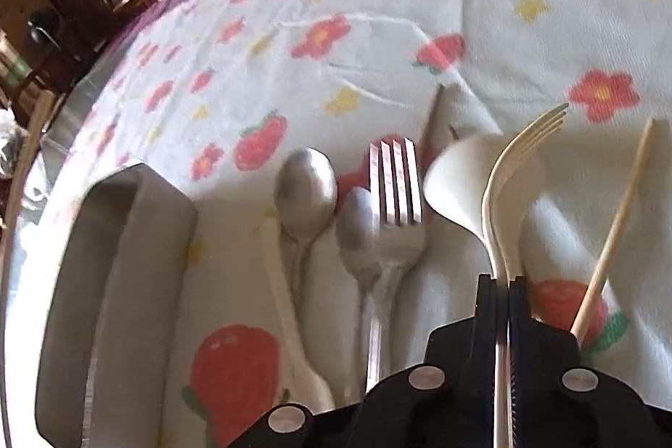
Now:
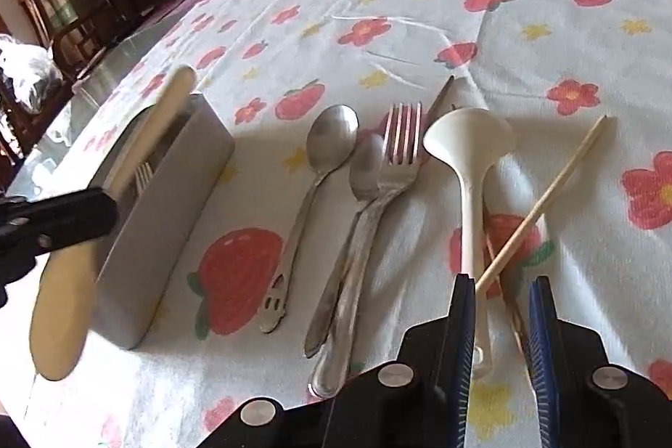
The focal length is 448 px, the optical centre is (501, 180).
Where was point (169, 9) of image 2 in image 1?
[119, 41]
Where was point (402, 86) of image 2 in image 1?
[379, 106]
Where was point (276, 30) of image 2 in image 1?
[222, 52]
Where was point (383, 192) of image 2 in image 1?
[388, 271]
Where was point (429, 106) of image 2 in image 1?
[419, 132]
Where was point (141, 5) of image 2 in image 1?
[93, 41]
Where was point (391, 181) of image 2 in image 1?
[395, 256]
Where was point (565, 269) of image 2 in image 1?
[648, 349]
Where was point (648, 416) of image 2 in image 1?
on the gripper
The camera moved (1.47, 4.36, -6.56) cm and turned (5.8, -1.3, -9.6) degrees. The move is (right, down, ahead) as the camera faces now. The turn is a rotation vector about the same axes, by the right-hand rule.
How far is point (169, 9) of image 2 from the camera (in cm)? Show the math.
In image 1: (119, 41)
Lens distortion: too large to triangulate
Estimated depth: about 128.3 cm
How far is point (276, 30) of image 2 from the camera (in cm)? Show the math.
In image 1: (222, 52)
Lens distortion: too large to triangulate
Estimated depth: about 48.2 cm
